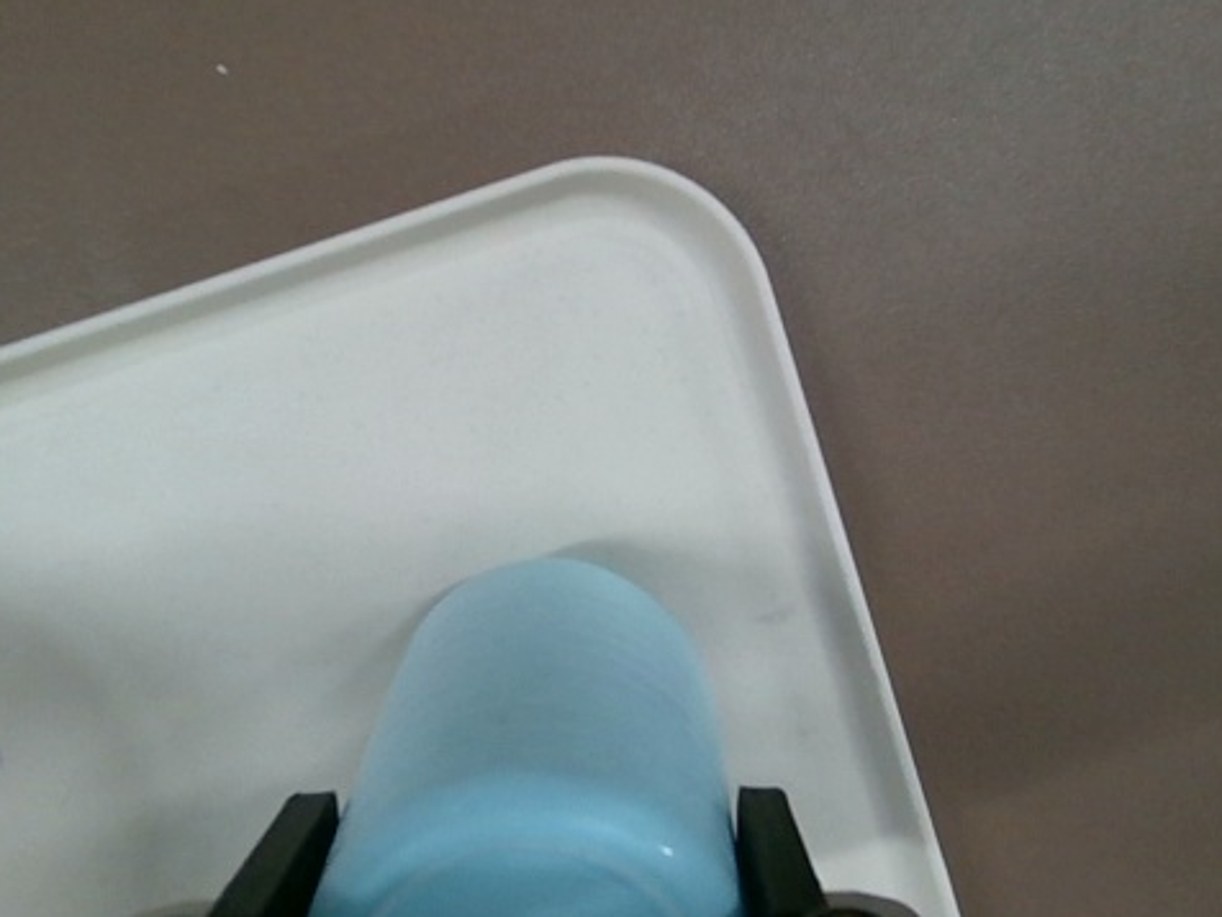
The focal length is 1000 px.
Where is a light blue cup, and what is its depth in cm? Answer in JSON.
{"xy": [527, 902], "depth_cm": 12.5}
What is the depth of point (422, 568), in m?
0.211
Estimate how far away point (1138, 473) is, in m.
0.215
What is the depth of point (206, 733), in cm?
21.3
